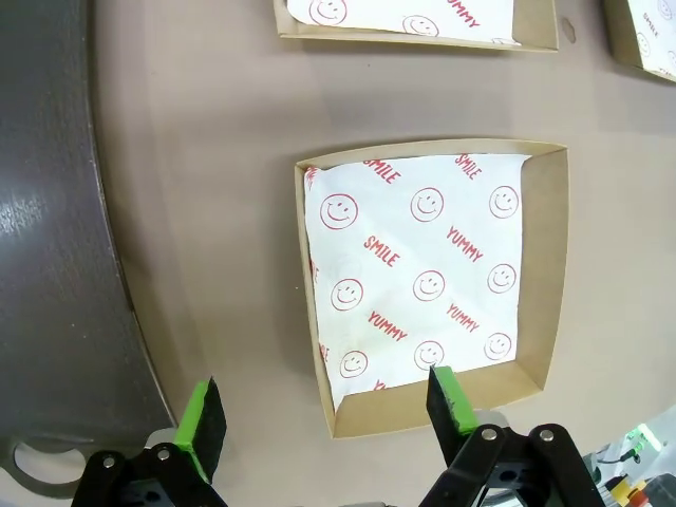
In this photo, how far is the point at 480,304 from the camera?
205 millimetres

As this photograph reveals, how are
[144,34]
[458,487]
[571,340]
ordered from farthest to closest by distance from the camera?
[571,340]
[144,34]
[458,487]

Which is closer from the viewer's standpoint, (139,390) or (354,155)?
(354,155)

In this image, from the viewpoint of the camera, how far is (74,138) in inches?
6.06

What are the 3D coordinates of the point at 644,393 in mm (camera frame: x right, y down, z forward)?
(316, 133, 275)

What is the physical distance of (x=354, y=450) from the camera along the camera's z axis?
9.37 inches

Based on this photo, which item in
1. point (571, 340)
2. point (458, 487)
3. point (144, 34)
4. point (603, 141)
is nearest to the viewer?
point (458, 487)

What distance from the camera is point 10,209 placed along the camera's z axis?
0.521 feet

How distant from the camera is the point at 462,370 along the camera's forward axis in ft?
0.718

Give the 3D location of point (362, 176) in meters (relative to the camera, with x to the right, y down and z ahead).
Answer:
(0.015, -0.039, 0.174)

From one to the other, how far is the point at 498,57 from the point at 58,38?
0.233m

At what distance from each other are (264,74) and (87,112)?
0.090 metres

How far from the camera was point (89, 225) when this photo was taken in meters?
0.168

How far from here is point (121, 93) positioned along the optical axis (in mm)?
158

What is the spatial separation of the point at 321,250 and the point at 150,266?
9.0 cm

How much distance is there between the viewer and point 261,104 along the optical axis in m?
0.168

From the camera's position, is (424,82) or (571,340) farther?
(571,340)

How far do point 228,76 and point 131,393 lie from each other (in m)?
0.187

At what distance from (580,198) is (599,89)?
0.075m

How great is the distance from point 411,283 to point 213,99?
13.6 centimetres

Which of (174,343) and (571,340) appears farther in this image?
(571,340)

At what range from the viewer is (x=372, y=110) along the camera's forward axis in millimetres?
176

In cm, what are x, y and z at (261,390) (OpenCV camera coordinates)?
(-4.1, 7.6, 21.5)
